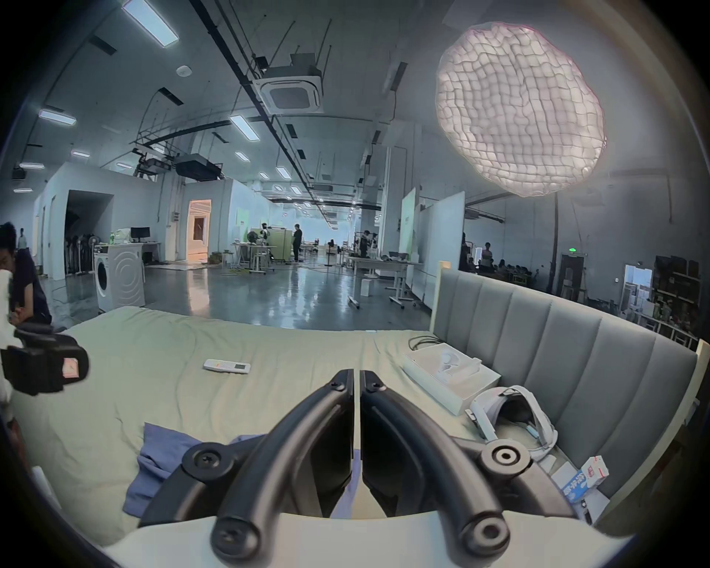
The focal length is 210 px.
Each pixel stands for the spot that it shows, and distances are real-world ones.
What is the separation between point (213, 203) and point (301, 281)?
4601 millimetres

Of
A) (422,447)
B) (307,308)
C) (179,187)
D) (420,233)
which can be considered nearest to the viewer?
(422,447)

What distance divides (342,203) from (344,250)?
166.6cm

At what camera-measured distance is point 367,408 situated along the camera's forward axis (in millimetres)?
77

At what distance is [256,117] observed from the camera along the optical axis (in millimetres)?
3385

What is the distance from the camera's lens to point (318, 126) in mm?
5451

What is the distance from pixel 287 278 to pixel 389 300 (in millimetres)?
2613

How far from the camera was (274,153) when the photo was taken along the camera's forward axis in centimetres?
608.3

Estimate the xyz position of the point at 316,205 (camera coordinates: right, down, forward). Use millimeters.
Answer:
(-1321, -2690, 6846)

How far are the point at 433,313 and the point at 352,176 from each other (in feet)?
24.288

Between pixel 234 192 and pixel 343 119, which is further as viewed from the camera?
pixel 234 192

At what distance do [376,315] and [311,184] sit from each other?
6.091 m

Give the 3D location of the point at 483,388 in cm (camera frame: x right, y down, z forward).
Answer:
(37.9, 30.8, 49.7)

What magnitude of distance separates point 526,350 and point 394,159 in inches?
258.10

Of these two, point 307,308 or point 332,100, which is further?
point 332,100

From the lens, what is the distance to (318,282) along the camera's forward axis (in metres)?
4.859

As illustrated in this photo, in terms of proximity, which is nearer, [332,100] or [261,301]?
[261,301]

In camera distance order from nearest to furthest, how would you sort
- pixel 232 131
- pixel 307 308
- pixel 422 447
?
pixel 422 447 < pixel 307 308 < pixel 232 131

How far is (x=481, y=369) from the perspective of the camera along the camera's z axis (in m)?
0.597

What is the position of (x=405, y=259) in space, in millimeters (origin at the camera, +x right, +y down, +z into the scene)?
(940, -462, 3792)

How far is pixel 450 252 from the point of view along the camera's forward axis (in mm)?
2766

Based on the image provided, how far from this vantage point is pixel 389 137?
423.4cm

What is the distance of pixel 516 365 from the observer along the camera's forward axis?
489 millimetres
